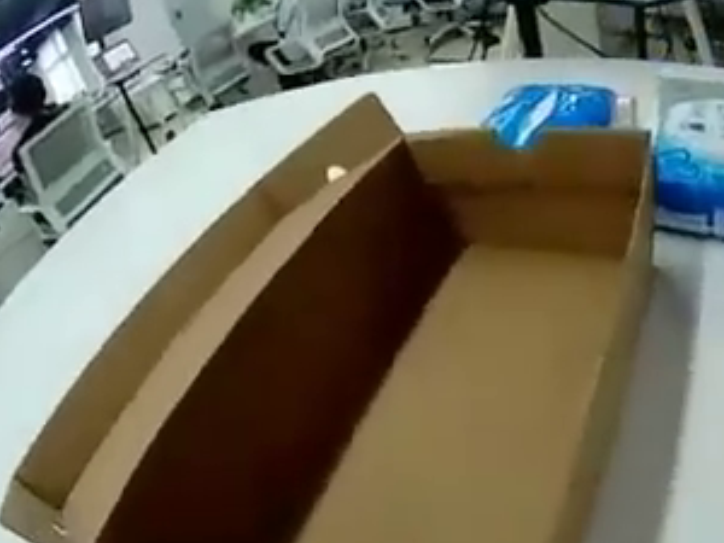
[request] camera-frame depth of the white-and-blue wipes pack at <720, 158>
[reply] Maybe 26.0 cm.
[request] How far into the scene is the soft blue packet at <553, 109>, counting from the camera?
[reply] It's 35.3 cm away.
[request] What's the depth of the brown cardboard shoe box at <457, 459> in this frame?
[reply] About 22.4 cm.
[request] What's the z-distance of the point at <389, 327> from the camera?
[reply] The depth is 30.0 cm.
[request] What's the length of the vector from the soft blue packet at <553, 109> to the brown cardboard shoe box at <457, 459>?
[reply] Somewhere around 26.8 cm.
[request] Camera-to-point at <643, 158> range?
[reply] Roughly 23.7 cm.
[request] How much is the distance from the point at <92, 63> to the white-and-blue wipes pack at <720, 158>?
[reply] roughly 361.2 cm
